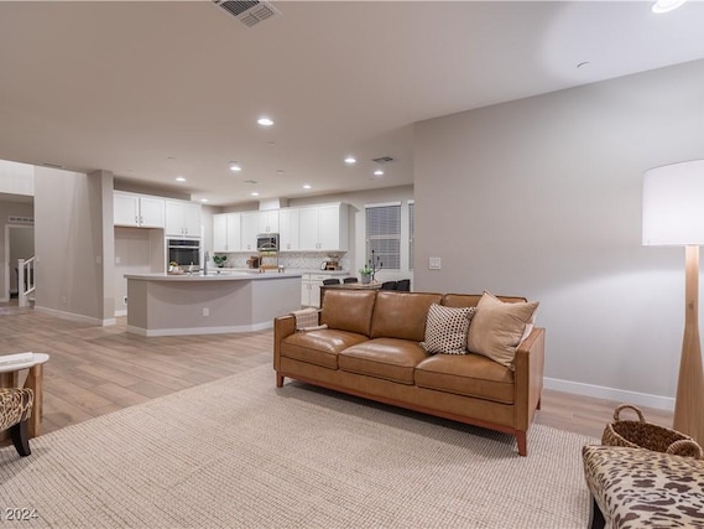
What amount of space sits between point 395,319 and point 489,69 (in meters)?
2.18

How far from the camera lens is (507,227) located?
11.0 feet

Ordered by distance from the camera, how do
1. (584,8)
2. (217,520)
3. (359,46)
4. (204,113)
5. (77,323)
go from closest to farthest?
(217,520) < (584,8) < (359,46) < (204,113) < (77,323)

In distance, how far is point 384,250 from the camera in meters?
7.57

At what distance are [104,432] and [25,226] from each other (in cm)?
1041

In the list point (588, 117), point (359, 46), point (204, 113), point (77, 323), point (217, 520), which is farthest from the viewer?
point (77, 323)

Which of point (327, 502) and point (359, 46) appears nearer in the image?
point (327, 502)

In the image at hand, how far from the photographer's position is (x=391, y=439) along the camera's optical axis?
7.58 feet

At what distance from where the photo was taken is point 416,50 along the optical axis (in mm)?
2481

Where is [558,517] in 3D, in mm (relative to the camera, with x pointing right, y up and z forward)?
(970, -1183, 1594)

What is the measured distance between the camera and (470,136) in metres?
3.52

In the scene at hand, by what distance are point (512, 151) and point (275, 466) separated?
327 cm

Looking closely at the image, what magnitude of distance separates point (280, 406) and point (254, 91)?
274 centimetres

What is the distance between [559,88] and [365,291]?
2.53m

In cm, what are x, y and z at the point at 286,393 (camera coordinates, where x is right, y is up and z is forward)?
(-58, -115, 311)

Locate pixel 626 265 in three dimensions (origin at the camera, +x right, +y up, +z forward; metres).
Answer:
(2.31, -0.01, 2.83)

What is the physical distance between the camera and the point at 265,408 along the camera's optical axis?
281 centimetres

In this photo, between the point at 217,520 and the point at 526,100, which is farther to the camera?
the point at 526,100

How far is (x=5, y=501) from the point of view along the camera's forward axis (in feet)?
5.80

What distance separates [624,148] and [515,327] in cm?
190

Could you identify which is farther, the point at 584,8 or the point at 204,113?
the point at 204,113

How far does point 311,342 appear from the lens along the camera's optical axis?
2.99 meters

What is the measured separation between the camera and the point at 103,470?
2.02 m
